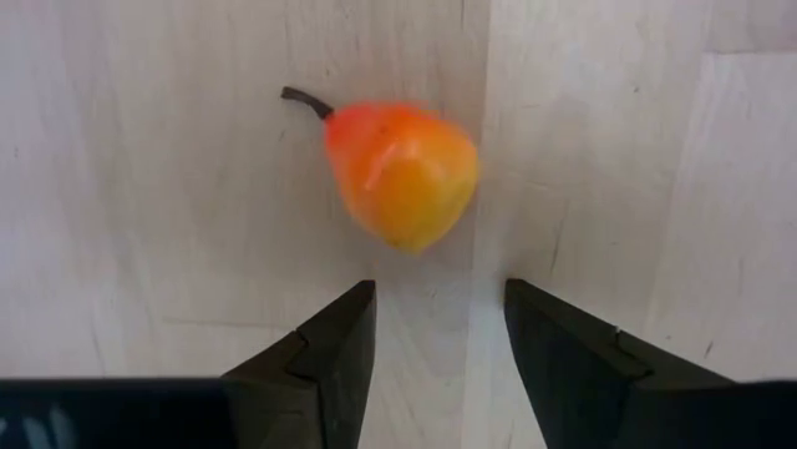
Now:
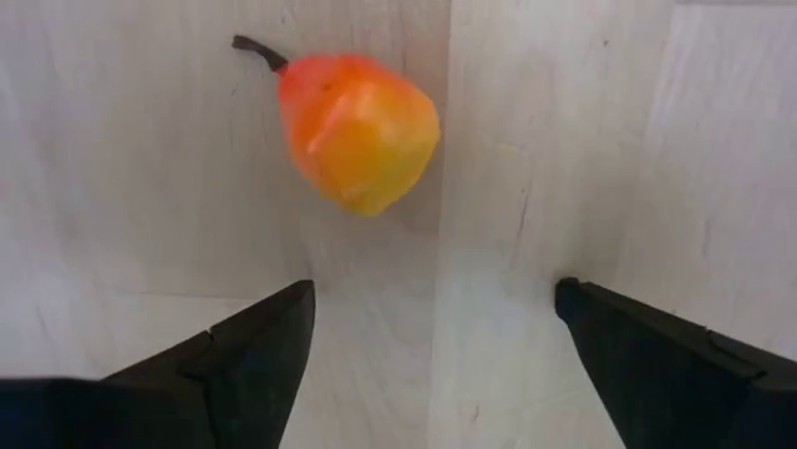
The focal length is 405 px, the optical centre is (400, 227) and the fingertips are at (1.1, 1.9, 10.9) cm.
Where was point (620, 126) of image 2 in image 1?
[652, 167]
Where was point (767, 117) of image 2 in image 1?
out of view
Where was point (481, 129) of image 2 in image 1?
[513, 170]
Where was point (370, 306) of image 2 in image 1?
[403, 336]
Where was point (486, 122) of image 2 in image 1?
[518, 164]
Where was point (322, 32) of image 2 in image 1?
[364, 82]
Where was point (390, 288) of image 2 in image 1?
[427, 319]
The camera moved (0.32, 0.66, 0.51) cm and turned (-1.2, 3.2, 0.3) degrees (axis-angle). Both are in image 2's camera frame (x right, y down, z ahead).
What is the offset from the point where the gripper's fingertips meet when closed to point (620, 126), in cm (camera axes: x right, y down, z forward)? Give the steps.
Same point in image 1: (652, 167)
Lens distortion: small
Corrected for the turn = (652, 167) rotated by (1.2, -3.2, -0.3) degrees = (622, 159)
Disparity in y = 159 - 126 = 33 px
Pixels from centre = 159 - 227 = -68 px
Depth = (focal length * move down - pixels from centre * move ahead) / disparity = (405 * 0.66 - (-68) * 0.51) / 33 = (267.3 - (-34.68)) / 33 = 301.98 / 33 = 9.2 cm
Right of the camera = (x - centre x) * depth / focal length = (620 - 400) * 9.2 / 405 = 5.0 cm
Down from the camera = (y - centre y) * depth / focal length = (126 - 227) * 9.2 / 405 = -2.3 cm
From the fingertips = (right, down, depth) - fingertips = (5.0, -2.3, 9.2) - (1.1, 1.9, 10.9) = (3.9, -4.2, -1.7) cm
Is that point where the fingertips would close? no
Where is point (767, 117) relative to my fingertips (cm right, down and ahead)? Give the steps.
Same point in image 1: out of view, so can't triangulate
Depth ≈ 9.0 cm
Right of the camera = (x - centre x) * depth / focal length = (767 - 400) * 9.0 / 405 = 8.2 cm
Down from the camera = (y - centre y) * depth / focal length = (117 - 227) * 9.0 / 405 = -2.4 cm
From the fingertips = (right, down, depth) - fingertips = (8.2, -2.4, 9.0) - (1.1, 1.9, 10.9) = (7.1, -4.3, -1.9) cm
Is that point where the fingertips would close? no
